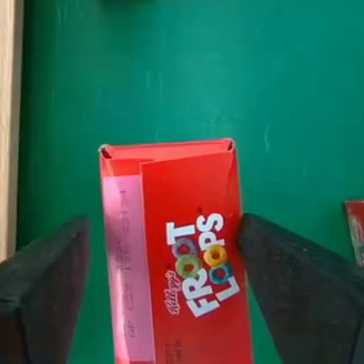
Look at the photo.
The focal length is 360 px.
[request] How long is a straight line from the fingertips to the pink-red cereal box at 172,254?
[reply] Around 14 mm
